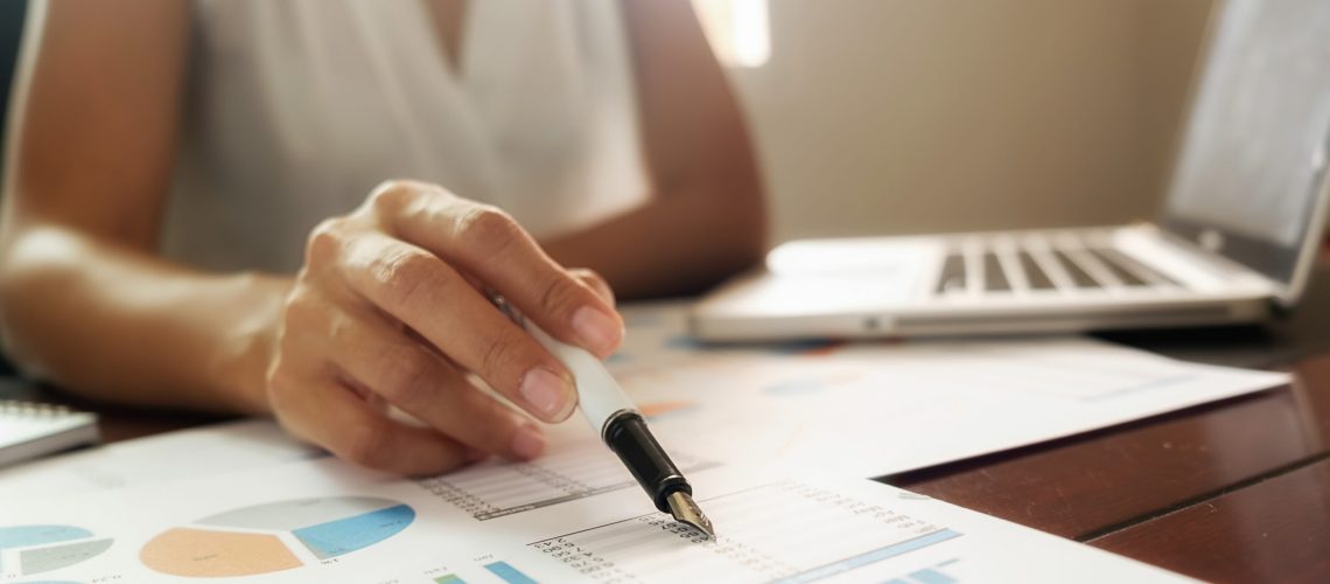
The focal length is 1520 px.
Prompt: What's the camera's distance to the fountain pen?
Response: 43.1 centimeters

Prompt: Which lies at a shorter distance from the camera: the black pen grip or the laptop keyboard?
Response: The black pen grip

Prompt: Estimate how far from the lens the white pen barrel is.
Response: 45.5 centimeters

Prompt: What is the direct line distance between the white pen barrel seen at [587, 380] and the surface at [81, 87]?
Response: 45.2 centimeters

Prompt: Looking at this photo, is the surface at [573, 97] farther from the camera than the surface at [81, 87]? (Y/N)
Response: Y

Prompt: What's the as-the-crow-flies distance from the laptop keyboard seen at [1044, 268] to the black pen grip seen at [645, 458]?
Response: 37.3 centimeters

Prompt: Estimate the distance between the camera and the surface at [235, 179].
Response: 94.3 centimeters

